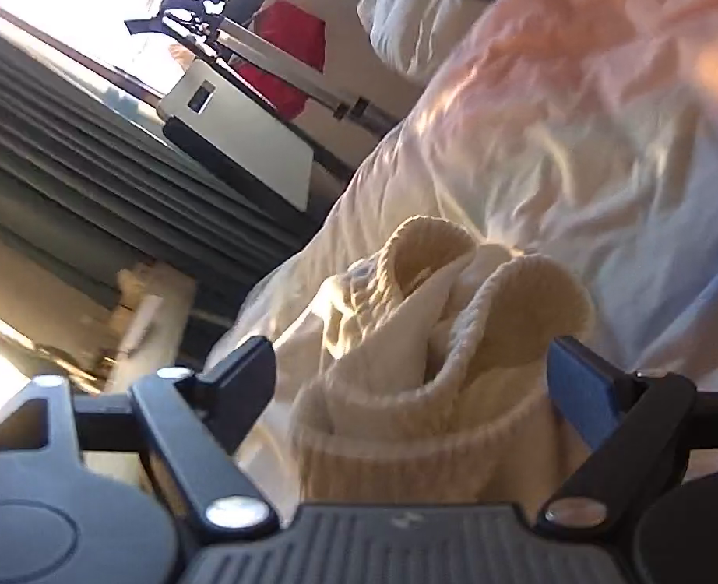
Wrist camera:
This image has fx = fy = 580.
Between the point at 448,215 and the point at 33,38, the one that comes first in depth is the point at 448,215.
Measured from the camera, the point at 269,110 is 129.1 cm away.
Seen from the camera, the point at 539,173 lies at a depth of 37.1 cm.
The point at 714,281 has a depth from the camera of 21.4 cm.
